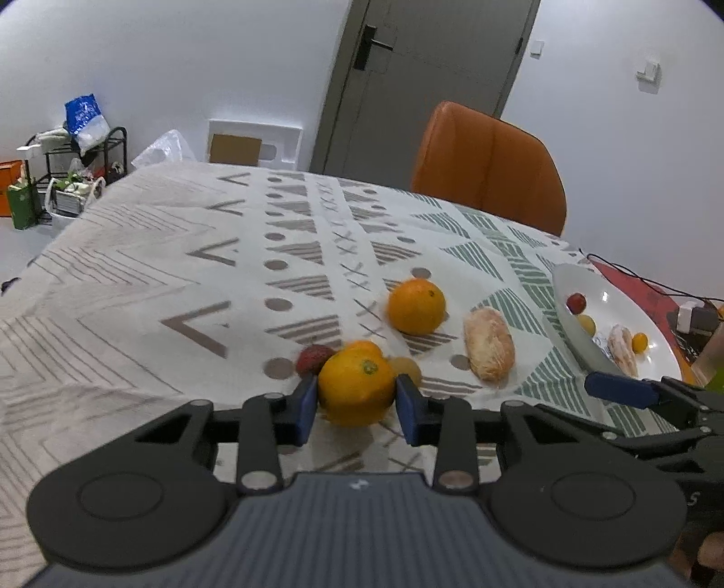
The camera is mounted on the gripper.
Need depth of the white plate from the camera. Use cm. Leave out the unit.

33.6

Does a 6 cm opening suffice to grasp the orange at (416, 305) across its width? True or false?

true

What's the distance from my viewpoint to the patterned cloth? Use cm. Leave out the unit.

21.2

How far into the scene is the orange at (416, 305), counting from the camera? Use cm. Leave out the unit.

22.1

